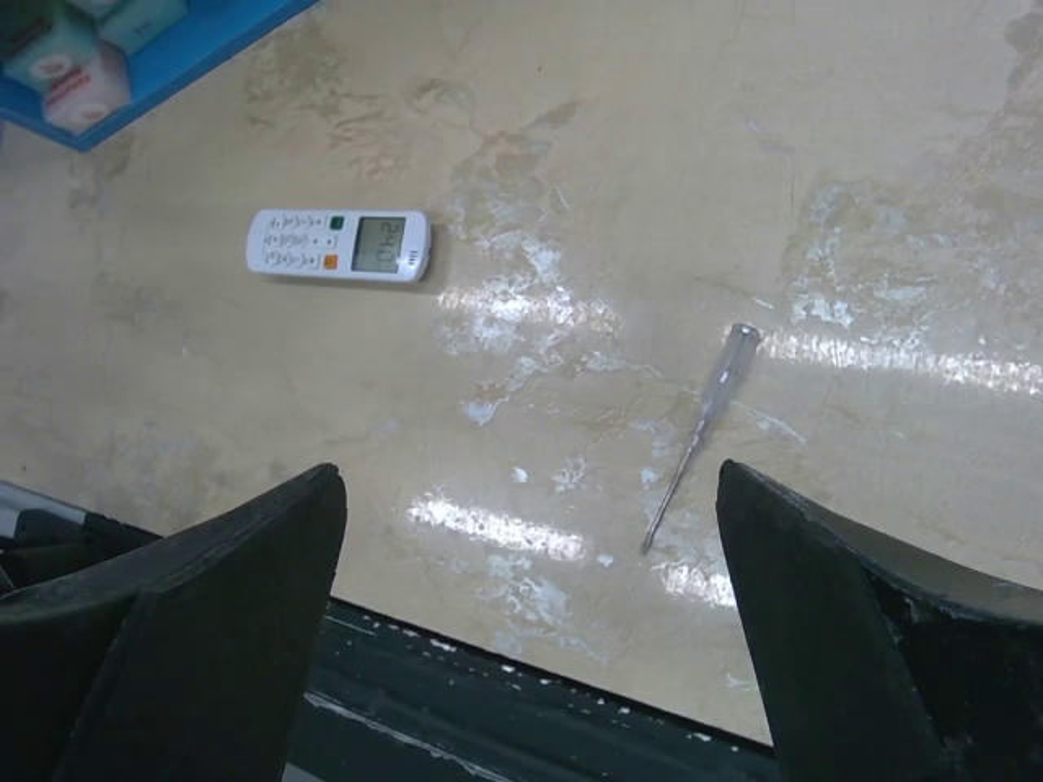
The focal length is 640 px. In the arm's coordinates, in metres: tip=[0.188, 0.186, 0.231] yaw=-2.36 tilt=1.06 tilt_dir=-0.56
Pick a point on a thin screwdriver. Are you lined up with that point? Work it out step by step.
Thin screwdriver: at (743, 338)
Going straight down, the gripper lands at: (686, 484)
Error right in the image: about 0.034 m
Error up in the image: about 0.078 m
Image right, in the arm's axes = (cos(yaw), sin(yaw)) = (cos(-2.36), sin(-2.36)) = (-0.710, -0.704)
Image up, in the arm's axes = (-sin(yaw), cos(yaw)) = (0.704, -0.710)
Move = error right * image right + error up * image up = 0.034 * (-0.710, -0.704) + 0.078 * (0.704, -0.710) = (0.031, -0.079) m
New position = tip + move = (0.188, 0.186) + (0.031, -0.079) = (0.219, 0.107) m
Distance to move = sqrt(0.031^2 + (-0.079)^2) = 0.085 m
Lined up (within 0.02 m)? 0.085 >= 0.02, so no
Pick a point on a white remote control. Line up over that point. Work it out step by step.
White remote control: at (290, 243)
Going straight down, the gripper lands at: (686, 484)
Error right in the image: about -0.252 m
Error up in the image: about 0.162 m
Image right, in the arm's axes = (cos(yaw), sin(yaw)) = (cos(-2.36), sin(-2.36)) = (-0.710, -0.704)
Image up, in the arm's axes = (-sin(yaw), cos(yaw)) = (0.704, -0.710)
Move = error right * image right + error up * image up = -0.252 * (-0.710, -0.704) + 0.162 * (0.704, -0.710) = (0.293, 0.062) m
New position = tip + move = (0.188, 0.186) + (0.293, 0.062) = (0.481, 0.248) m
Distance to move = sqrt(0.293^2 + 0.062^2) = 0.299 m
Lined up already (within 0.02 m)? 0.299 >= 0.02, so no
